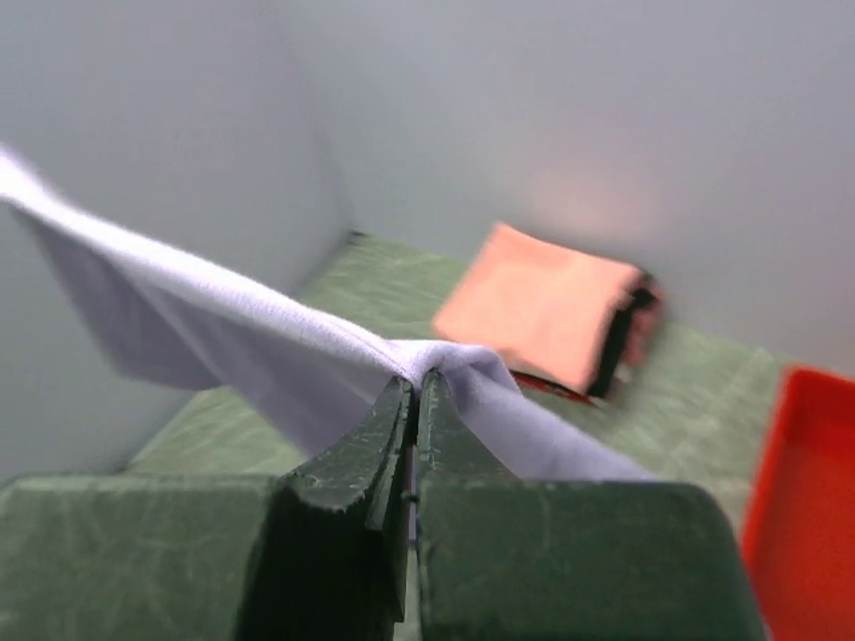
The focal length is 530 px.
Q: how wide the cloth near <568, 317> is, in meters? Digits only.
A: 0.290
